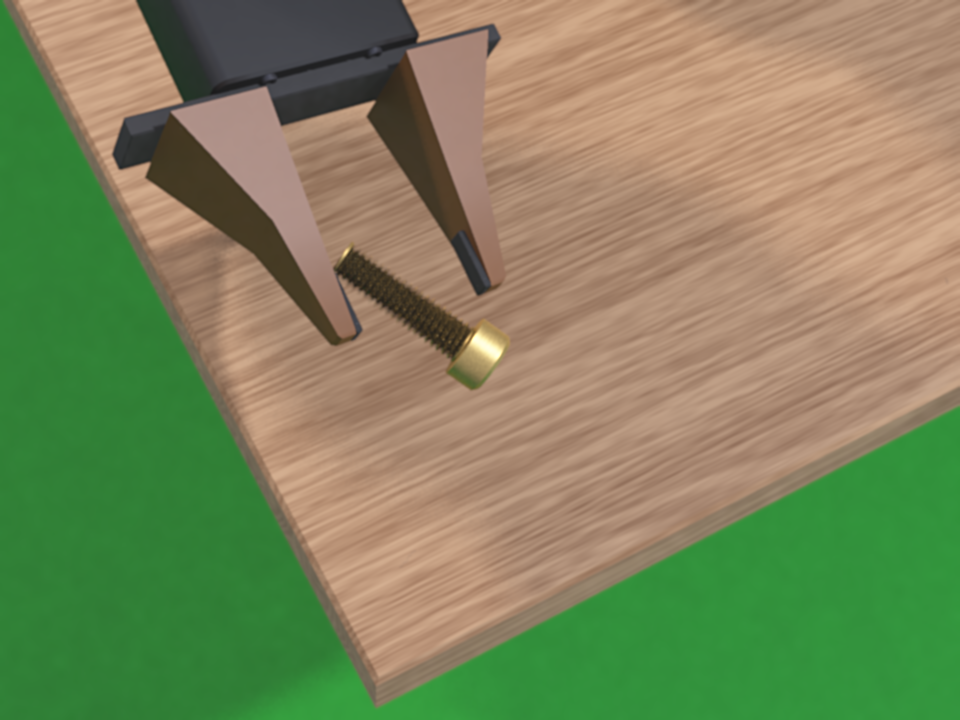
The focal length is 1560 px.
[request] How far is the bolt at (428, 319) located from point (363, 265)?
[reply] 23 millimetres
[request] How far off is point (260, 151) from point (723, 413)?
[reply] 225 millimetres
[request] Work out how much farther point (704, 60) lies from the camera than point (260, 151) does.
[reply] 232 millimetres
